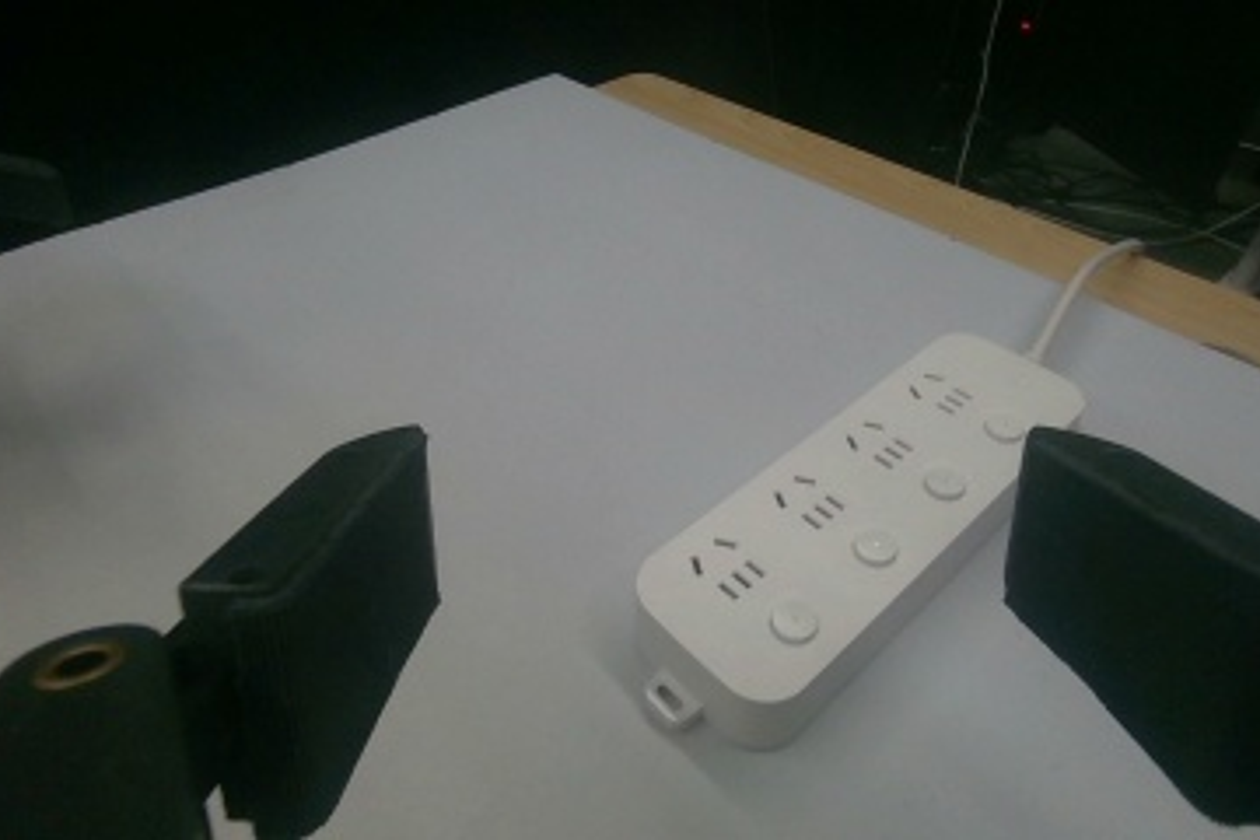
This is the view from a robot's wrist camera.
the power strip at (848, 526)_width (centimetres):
7
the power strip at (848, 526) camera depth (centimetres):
26
